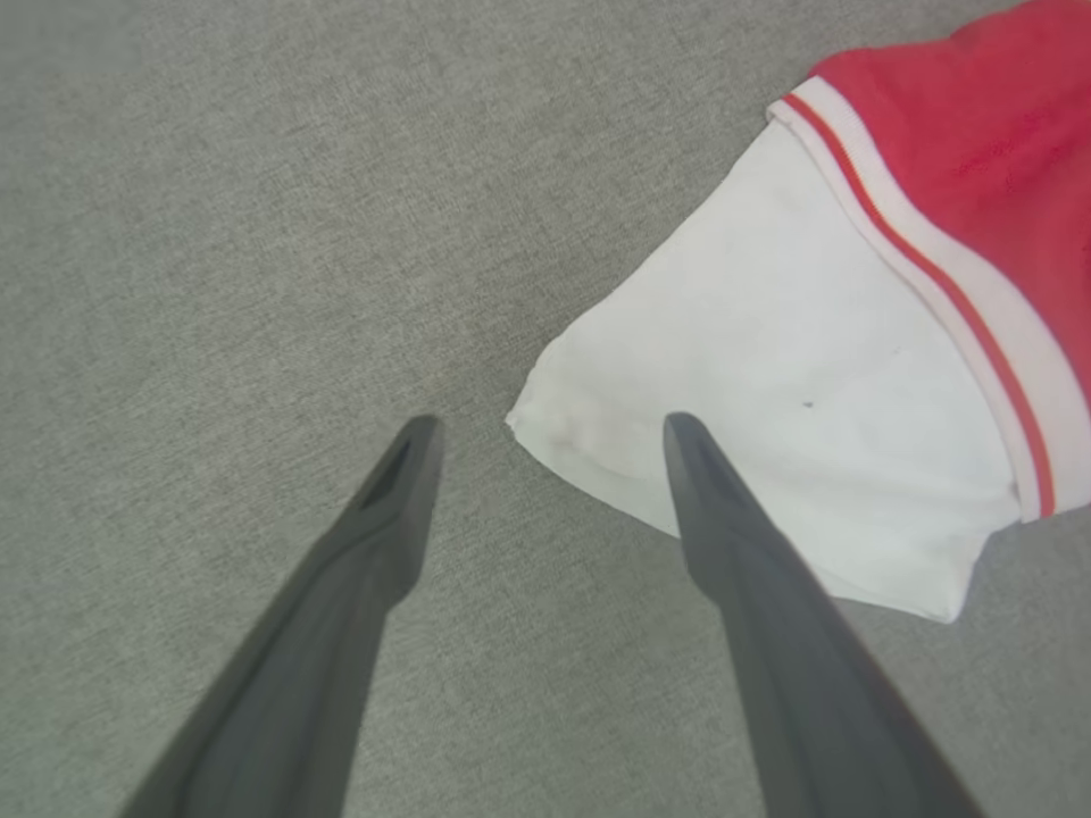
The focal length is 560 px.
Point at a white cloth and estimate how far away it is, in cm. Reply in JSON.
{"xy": [766, 333], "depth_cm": 16.4}
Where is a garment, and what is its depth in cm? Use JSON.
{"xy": [1039, 168], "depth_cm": 15.4}
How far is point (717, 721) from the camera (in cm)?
16.0
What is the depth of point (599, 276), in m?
0.167
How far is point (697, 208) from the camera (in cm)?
17.0
